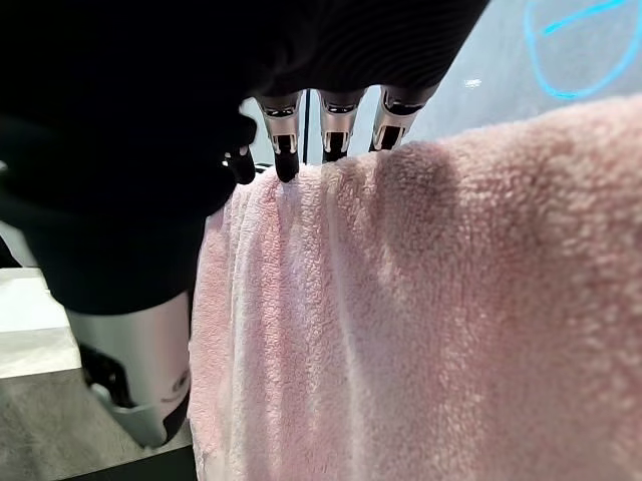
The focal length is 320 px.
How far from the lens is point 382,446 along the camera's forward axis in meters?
0.157

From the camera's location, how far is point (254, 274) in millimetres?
213

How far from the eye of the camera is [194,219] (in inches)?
2.66

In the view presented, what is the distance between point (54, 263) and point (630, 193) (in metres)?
0.179

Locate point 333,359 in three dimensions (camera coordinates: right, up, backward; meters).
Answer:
(0.016, -0.058, -0.178)

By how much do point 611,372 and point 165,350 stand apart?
0.518 ft

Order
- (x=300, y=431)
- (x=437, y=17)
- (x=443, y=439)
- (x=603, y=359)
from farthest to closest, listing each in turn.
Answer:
(x=300, y=431), (x=443, y=439), (x=603, y=359), (x=437, y=17)

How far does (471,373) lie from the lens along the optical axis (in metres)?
0.129

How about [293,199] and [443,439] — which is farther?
[293,199]

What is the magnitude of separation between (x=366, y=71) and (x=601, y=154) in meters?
0.082

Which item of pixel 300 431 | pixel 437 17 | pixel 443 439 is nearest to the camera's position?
pixel 437 17

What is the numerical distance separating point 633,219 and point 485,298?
51 millimetres

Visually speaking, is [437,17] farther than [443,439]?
No

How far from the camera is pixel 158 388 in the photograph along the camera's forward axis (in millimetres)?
141

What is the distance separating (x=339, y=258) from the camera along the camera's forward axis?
0.543 feet

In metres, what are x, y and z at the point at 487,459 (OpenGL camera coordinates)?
(0.073, -0.082, -0.127)

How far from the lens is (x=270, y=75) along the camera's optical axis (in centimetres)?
6.3

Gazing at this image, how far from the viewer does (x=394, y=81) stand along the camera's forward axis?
0.091 metres

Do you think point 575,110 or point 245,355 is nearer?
point 575,110

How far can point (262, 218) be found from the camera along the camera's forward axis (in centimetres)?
20.8

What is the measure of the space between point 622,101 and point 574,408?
102mm

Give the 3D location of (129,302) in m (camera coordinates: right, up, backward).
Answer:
(-0.048, -0.013, -0.087)

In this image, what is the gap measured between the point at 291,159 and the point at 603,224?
139 mm
